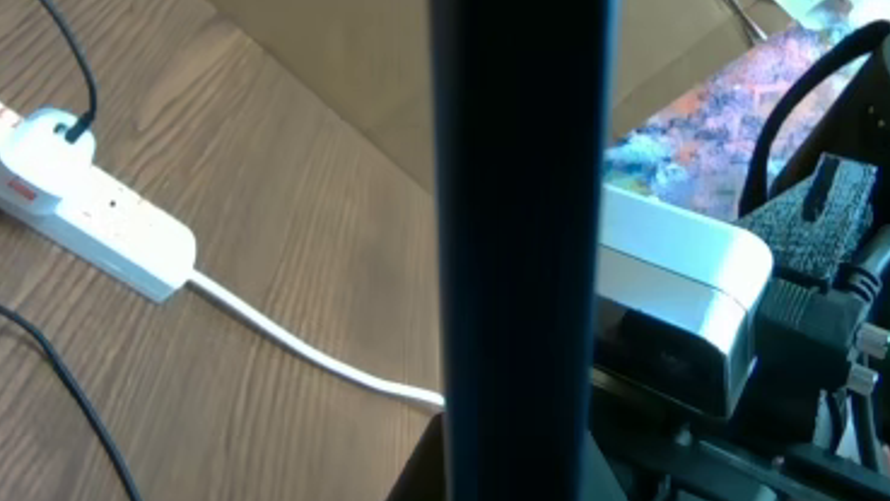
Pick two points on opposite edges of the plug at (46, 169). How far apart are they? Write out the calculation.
Physical size ≈ 5.2 cm
Opposite edges: (10, 133), (72, 194)
Size in pixels = sqrt((72 - 10)^2 + (194 - 133)^2) = 87 px
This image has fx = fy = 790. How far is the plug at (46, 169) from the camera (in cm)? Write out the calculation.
Distance = focal length * physical size / size in pixels = 790 * 5.2 / 87 = 47.2 cm
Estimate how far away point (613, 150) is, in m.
1.016
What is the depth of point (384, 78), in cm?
91.2
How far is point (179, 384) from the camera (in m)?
0.543
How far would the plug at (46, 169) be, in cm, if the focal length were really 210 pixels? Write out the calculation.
Distance = focal length * physical size / size in pixels = 210 * 5.2 / 87 = 12.6 cm
